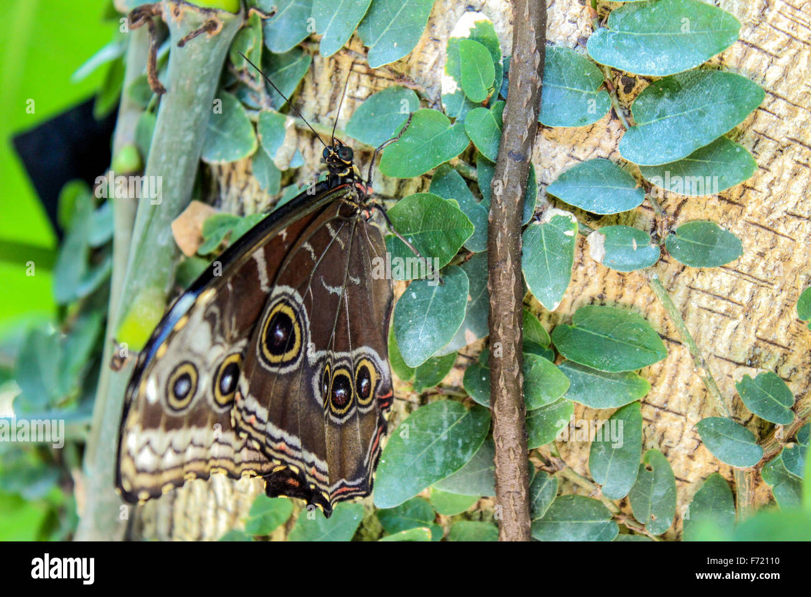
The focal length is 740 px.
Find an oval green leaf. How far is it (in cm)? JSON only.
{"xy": [686, 115], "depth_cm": 13.8}
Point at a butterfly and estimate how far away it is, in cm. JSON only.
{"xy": [272, 357], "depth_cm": 16.0}
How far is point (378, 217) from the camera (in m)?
0.162
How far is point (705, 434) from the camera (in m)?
0.148
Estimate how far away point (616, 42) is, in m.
0.140
